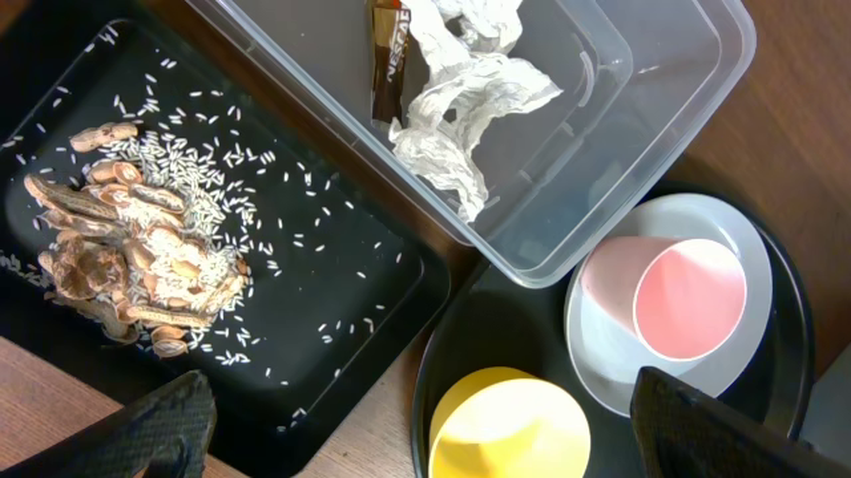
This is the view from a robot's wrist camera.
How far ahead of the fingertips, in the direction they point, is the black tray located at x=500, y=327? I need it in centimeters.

About 20 centimeters.

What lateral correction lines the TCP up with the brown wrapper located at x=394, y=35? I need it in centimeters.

2 centimeters to the left.

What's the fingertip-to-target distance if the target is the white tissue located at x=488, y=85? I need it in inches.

About 10 inches.

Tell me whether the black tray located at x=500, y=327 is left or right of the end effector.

Right.

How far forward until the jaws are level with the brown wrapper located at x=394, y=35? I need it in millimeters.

About 205 millimeters.

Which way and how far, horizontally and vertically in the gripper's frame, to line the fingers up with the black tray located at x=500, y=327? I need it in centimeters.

6 centimeters to the right, 14 centimeters down.

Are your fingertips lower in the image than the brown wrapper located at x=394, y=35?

Yes.

